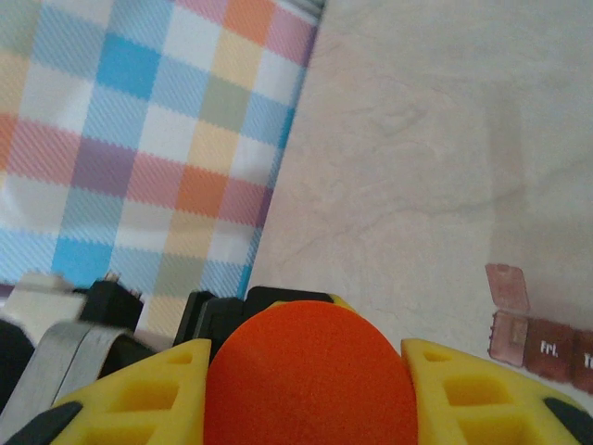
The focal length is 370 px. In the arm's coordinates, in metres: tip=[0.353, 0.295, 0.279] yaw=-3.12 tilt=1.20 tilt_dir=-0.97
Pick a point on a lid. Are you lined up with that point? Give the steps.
Lid: pixel (505, 278)
Spot straight below the gripper: (298, 361)
Gap right in the image ≈ -0.047 m (as if seen from straight overhead; perspective puts the point's pixel right of the landing spot)
Gap up in the image ≈ 0.069 m
Image right, in the arm's axes = (cos(yaw), sin(yaw)) = (cos(-3.12), sin(-3.12)) = (-1.000, -0.022)
Image up, in the arm's axes = (-sin(yaw), cos(yaw)) = (0.022, -1.000)
Move = gap right × image right + gap up × image up = -0.047 × (-1.000, -0.022) + 0.069 × (0.022, -1.000) = (0.049, -0.068) m
New position = tip + move = (0.353, 0.295) + (0.049, -0.068) = (0.402, 0.227) m
Distance to move = √(0.049² + (-0.068)²) = 0.084 m
Lined up (within 0.02 m)? 0.084 ≥ 0.02, so no
